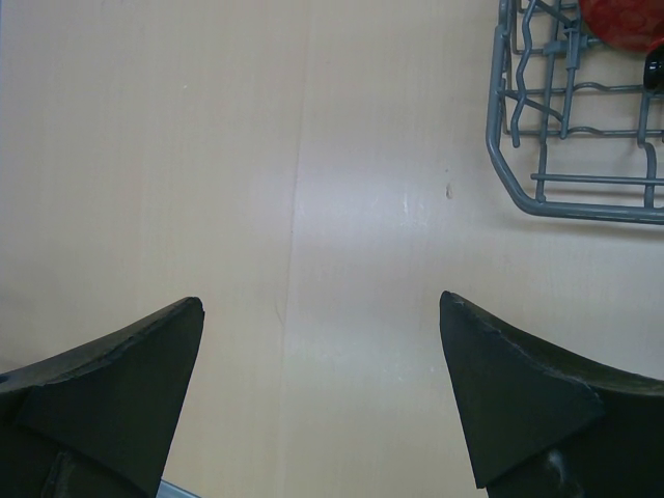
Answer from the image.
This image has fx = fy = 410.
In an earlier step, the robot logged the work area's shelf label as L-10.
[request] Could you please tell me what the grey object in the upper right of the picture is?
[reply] It is a coated wire rack, like a dish rack.
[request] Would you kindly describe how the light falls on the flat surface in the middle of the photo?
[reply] A soft, pale reflection shows on the surface, with dimmer areas towards the left edge.
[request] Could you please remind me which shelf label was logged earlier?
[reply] L-10
[request] What's the spatial distance between the point at (x=623, y=21) and the surface at (x=84, y=279)? Use metres. Round it.
[reply] 0.57
[request] Give the depth of the point at (x=623, y=21) relative to the camera. Use metres. Round it.
[reply] 0.24
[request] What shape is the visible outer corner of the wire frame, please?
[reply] Rounded, with an angled bend
